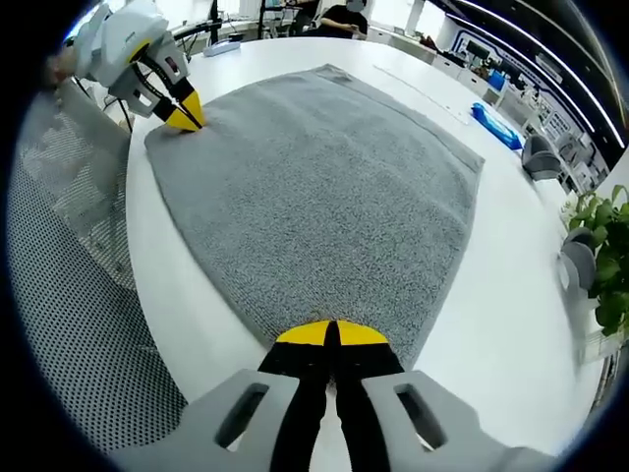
Query: Give me the depth of the spot at x=480, y=189.
Result: 21.9cm
Query: Let me know the depth of the spot at x=441, y=157.
Result: 22.5cm
Query: Can you tell how far the spot at x=188, y=89 is from the camera?
Result: 15.0cm
Query: Find which of the spot at x=428, y=288 and the spot at x=171, y=169 lies farther from the camera.
Result: the spot at x=171, y=169
Query: Tell me if the spot at x=473, y=135 is nearer to the camera than 20cm. True or false?
Result: false
Query: Depth reading at the spot at x=262, y=127?
Result: 20.3cm
